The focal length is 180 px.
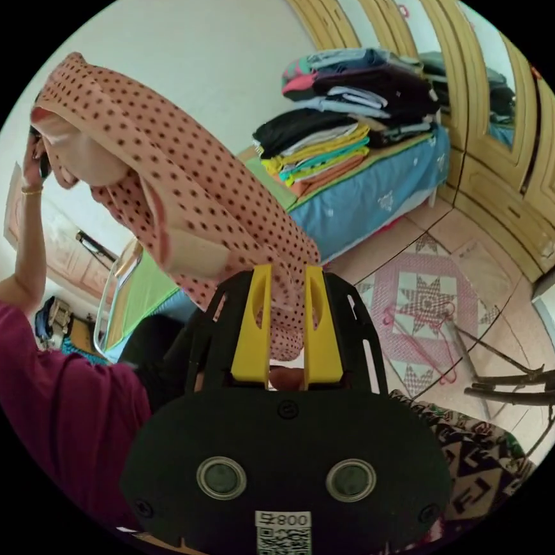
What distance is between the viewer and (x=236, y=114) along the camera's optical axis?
4.131 feet

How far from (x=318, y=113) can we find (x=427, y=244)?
1.15m

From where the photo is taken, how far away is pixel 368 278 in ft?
3.80

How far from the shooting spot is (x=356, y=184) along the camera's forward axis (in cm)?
71.4

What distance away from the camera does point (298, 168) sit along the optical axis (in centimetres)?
67.3

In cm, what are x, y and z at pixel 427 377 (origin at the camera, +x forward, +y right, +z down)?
(72.2, 86.7, 60.1)

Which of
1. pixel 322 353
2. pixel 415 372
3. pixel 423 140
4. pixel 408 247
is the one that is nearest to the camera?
pixel 322 353

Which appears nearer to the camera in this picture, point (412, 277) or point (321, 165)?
point (321, 165)

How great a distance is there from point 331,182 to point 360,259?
712 millimetres

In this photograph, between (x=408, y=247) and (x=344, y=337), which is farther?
(x=408, y=247)

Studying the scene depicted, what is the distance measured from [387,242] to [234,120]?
5.886 ft

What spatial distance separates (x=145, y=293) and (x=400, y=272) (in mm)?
1881

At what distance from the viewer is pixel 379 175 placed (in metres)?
0.69

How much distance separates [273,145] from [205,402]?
79.1 centimetres

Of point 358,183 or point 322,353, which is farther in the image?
point 358,183

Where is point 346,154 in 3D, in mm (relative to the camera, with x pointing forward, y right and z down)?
(649, 306, -551)

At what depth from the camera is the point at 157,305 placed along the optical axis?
0.99 m

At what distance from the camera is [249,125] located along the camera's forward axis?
1369 mm

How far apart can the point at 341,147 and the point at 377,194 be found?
314 millimetres

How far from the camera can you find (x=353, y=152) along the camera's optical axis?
0.64 metres

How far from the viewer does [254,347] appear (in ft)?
0.23

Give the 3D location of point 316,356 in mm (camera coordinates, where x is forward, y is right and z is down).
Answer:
(66, 15, 32)

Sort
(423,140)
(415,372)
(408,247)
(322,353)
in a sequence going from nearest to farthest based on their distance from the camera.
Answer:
1. (322,353)
2. (423,140)
3. (415,372)
4. (408,247)
